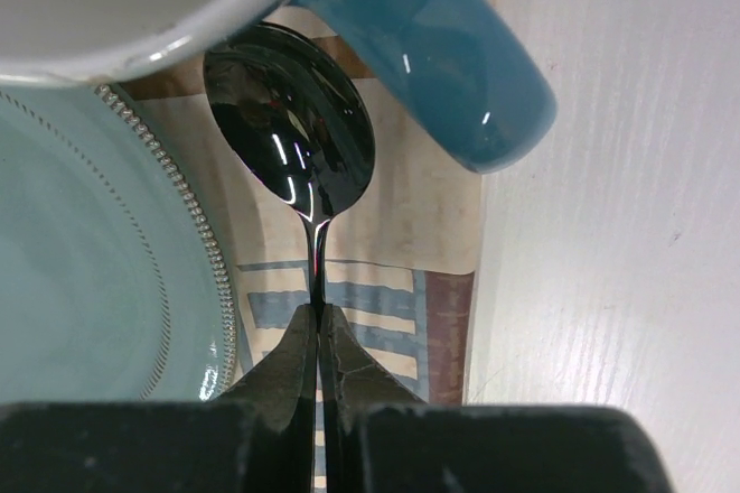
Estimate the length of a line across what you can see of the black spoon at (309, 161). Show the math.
Actual size ≈ 3.1 cm
Opposite edges: (264, 185), (372, 129)
Apparent size = √((372 - 264)² + (185 - 129)²) = 122 px
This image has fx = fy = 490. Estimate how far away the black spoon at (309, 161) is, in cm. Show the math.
Distance = focal length × actual size / apparent size = 490 × 3.1 / 122 = 12.5 cm
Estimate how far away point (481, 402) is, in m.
0.207
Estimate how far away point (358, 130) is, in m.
0.123
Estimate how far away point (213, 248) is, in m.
0.151
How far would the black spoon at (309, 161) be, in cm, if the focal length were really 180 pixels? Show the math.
Distance = focal length × actual size / apparent size = 180 × 3.1 / 122 = 4.6 cm
